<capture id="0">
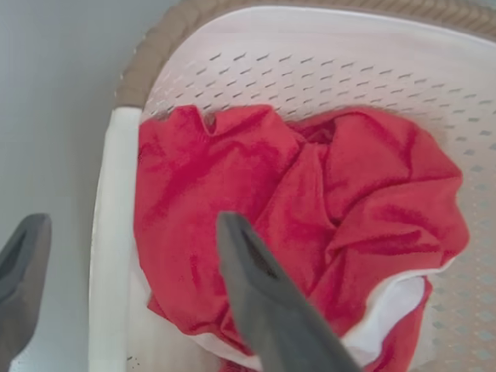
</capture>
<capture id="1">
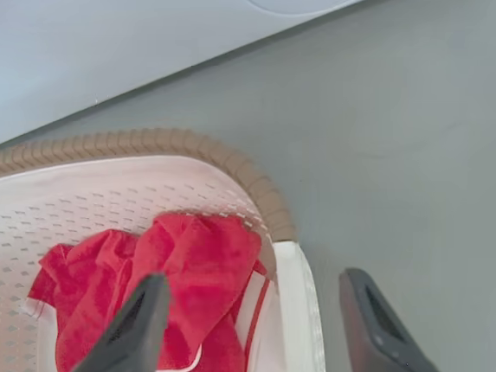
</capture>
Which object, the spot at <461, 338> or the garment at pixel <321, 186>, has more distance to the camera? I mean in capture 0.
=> The spot at <461, 338>, by depth.
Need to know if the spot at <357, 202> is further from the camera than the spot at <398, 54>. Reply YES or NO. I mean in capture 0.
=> YES
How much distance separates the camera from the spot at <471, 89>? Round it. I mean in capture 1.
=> The camera is 0.28 metres from the spot at <471, 89>.
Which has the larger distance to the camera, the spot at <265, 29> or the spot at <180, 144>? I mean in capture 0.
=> The spot at <180, 144>, by depth.
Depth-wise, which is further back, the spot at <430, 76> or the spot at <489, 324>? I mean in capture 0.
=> It's the spot at <489, 324>.
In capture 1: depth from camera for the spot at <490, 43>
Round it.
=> Roughly 0.28 metres from the viewpoint.
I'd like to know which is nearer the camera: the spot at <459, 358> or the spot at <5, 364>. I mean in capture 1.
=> The closer one is the spot at <459, 358>.
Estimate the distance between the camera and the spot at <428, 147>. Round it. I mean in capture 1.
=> Depth: 0.28 metres.
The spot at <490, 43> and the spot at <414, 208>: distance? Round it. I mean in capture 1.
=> approx 0.12 metres
